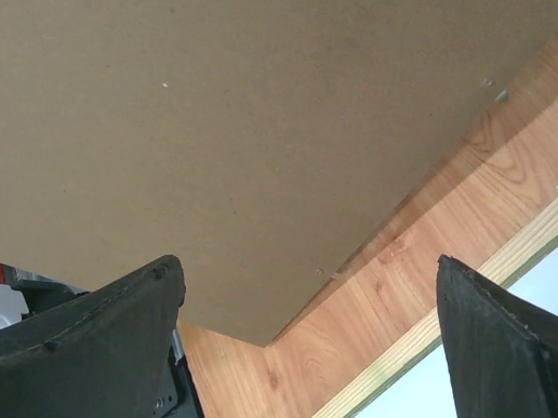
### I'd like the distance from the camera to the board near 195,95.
260 mm.

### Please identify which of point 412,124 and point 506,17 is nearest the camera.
Should be point 506,17.

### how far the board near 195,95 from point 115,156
Estimated: 64 mm.

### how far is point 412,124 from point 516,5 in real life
Roughly 83 mm.

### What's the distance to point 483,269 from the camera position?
Its depth is about 261 mm.

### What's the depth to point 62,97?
260 mm from the camera.

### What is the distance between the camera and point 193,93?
The camera is 259 mm from point 193,93.

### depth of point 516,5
Close to 229 mm.

